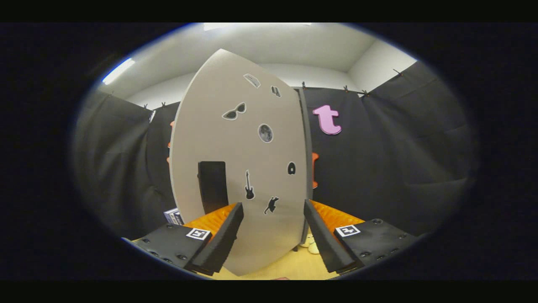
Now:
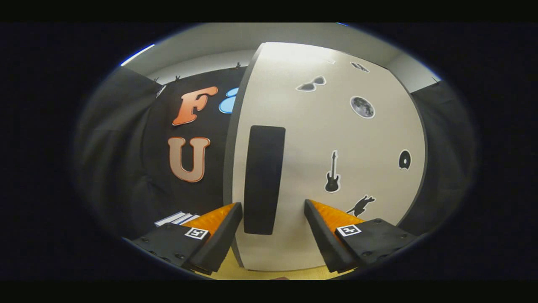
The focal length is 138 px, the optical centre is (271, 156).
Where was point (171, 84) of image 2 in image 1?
[159, 110]
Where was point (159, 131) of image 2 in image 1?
[158, 155]
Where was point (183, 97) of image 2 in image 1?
[173, 125]
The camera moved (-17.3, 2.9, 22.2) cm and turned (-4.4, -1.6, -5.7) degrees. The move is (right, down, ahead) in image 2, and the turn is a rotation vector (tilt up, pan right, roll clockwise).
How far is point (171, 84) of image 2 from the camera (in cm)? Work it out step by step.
Same point in image 1: (159, 110)
Lens distortion: too large to triangulate
Depth by eye ≈ 88.9 cm
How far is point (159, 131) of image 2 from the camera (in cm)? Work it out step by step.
Same point in image 1: (158, 155)
Lens distortion: too large to triangulate
Depth by eye ≈ 83.5 cm
